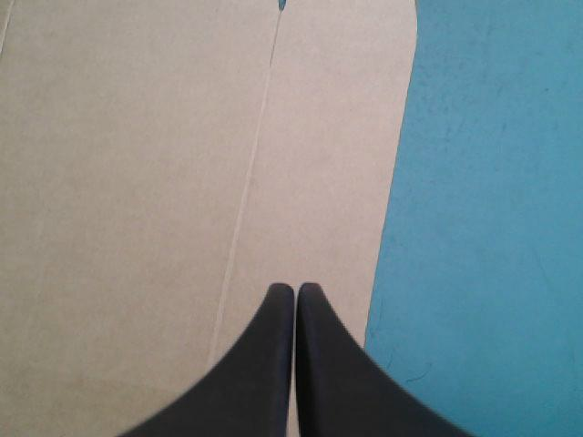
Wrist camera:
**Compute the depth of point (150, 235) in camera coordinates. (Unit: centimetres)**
30.9cm

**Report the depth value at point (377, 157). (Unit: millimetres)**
324mm

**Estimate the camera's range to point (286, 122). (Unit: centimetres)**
32.3cm

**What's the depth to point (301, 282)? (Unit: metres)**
0.311m

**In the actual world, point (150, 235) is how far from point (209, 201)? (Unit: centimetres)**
4.6cm

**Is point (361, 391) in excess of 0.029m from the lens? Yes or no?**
yes

